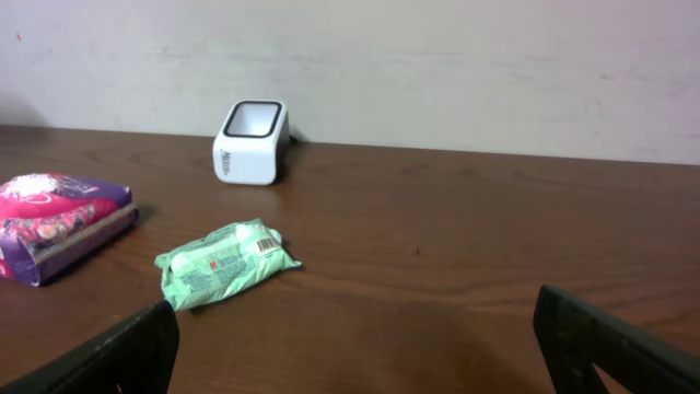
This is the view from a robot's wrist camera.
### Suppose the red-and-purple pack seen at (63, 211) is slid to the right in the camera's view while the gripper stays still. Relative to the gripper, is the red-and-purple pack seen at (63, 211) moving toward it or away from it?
toward it

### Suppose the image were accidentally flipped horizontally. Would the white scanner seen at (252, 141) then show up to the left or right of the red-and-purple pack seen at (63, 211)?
left

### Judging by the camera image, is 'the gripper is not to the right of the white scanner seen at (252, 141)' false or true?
false

